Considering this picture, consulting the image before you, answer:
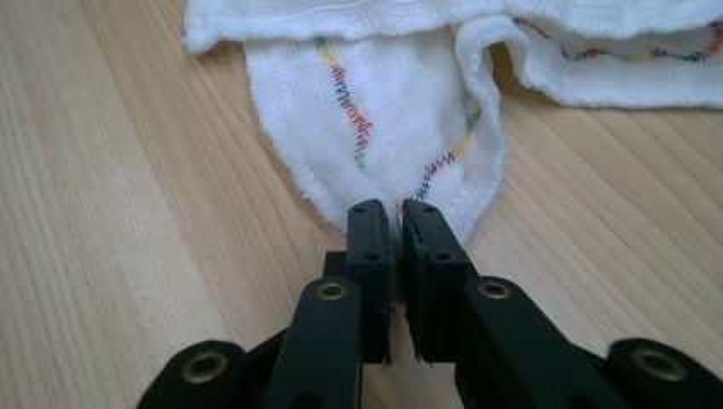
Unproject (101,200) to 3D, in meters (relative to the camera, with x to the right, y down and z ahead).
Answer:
(-0.080, -0.001, 0.114)

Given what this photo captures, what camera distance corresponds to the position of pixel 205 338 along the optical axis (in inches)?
3.92

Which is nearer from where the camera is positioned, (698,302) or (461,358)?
(461,358)

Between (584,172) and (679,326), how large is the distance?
0.06 m

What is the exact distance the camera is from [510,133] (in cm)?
13.8

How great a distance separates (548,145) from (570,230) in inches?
1.33

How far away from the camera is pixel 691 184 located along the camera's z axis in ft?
0.44

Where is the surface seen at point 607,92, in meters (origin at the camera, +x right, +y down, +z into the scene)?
(0.100, -0.045, 0.149)

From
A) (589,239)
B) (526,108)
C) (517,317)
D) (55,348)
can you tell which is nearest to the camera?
(517,317)

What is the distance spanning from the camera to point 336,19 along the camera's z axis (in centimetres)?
13.0

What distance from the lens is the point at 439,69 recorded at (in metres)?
0.13

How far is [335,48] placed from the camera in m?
0.13

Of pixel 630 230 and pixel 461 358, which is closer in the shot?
pixel 461 358

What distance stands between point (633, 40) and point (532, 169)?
3.19 inches

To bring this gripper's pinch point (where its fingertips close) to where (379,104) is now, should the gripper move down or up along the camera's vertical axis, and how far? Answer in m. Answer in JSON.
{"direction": "up", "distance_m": 0.038}

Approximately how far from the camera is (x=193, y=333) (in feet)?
0.33

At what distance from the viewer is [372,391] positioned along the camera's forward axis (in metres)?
0.10

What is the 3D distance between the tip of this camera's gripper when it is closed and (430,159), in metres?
0.02

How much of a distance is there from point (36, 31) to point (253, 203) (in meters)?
0.11

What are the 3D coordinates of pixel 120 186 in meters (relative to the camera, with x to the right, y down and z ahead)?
(-0.076, -0.006, 0.116)

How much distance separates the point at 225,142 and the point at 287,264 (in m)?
0.05

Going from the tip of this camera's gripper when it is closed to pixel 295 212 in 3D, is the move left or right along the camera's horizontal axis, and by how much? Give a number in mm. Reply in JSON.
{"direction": "left", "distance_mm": 29}

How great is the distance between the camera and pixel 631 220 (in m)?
0.13

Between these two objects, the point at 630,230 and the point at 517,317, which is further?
the point at 630,230

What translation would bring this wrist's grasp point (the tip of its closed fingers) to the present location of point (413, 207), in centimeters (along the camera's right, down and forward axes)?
(0.4, -0.6, -2.0)

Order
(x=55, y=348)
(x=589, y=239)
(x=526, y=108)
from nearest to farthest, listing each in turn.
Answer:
(x=55, y=348) → (x=589, y=239) → (x=526, y=108)

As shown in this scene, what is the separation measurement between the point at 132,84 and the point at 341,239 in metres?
0.10
